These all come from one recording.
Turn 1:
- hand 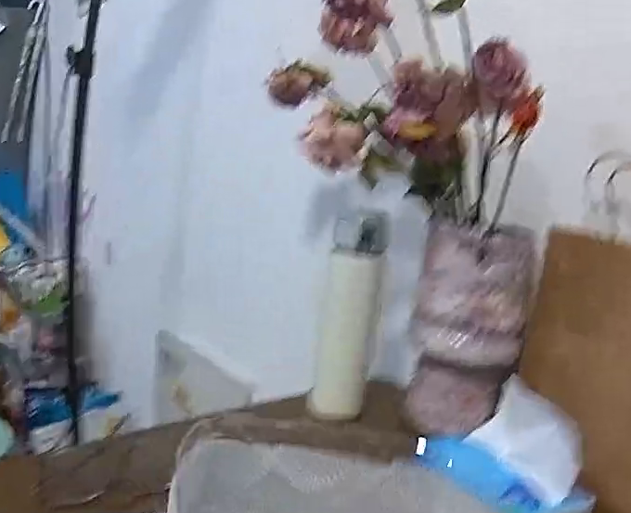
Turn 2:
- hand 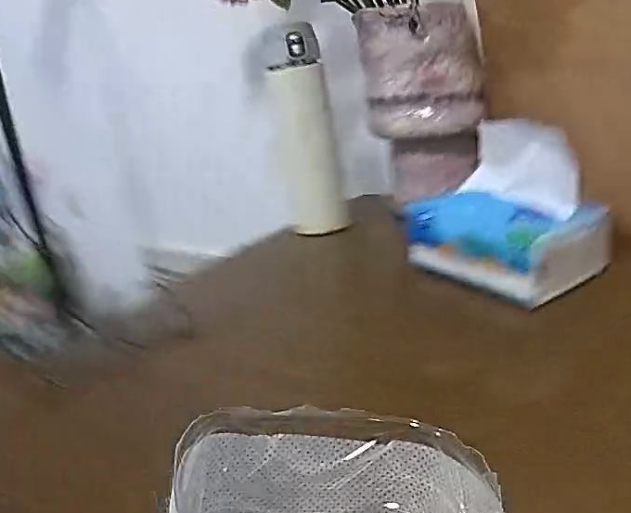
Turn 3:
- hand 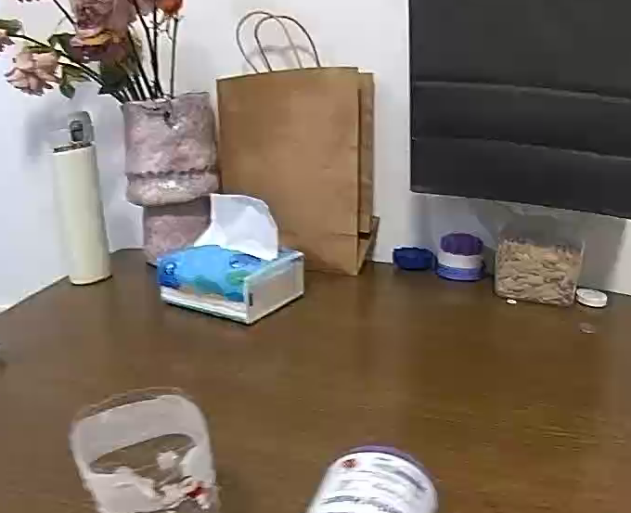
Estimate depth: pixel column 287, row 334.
57.0 cm.

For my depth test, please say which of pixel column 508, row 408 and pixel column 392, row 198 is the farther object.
Pixel column 392, row 198.

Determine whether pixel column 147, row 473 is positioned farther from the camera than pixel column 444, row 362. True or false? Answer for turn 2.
False.

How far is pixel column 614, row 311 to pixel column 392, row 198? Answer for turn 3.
32.8 cm.

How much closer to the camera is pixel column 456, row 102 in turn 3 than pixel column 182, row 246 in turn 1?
71.6 cm.

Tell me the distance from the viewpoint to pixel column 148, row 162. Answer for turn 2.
123.5 cm.

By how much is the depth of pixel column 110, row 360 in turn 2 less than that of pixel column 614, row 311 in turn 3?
18.7 cm.

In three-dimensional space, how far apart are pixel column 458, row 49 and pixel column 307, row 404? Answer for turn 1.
50.5 cm.

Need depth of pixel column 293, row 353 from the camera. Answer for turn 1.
100.6 cm.

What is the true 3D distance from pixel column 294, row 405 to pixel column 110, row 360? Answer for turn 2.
19.0 cm.

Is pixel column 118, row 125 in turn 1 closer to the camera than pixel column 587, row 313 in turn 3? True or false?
False.

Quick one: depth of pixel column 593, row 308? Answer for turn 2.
38.1 cm.

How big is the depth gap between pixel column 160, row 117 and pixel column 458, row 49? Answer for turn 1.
68.1 cm.

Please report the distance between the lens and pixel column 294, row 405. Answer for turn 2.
33.1 cm.

